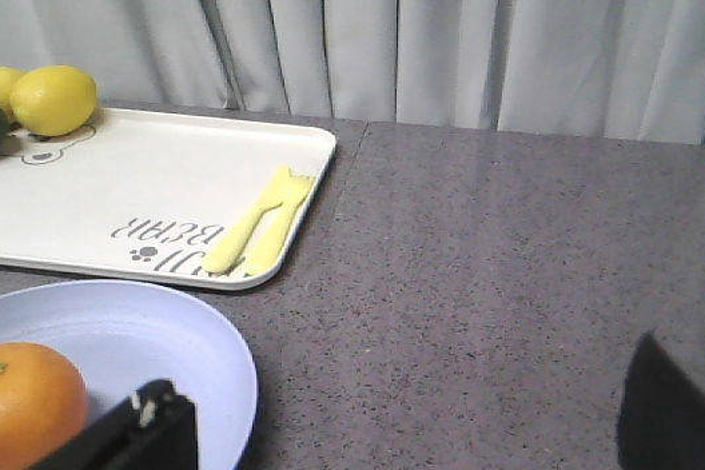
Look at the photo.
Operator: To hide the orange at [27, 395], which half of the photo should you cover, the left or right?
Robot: left
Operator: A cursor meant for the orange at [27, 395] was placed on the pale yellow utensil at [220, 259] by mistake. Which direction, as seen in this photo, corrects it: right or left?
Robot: left
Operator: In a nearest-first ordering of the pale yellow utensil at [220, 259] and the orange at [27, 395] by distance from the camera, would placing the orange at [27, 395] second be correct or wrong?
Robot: wrong
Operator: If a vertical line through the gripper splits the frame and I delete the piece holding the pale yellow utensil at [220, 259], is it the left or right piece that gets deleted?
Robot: left
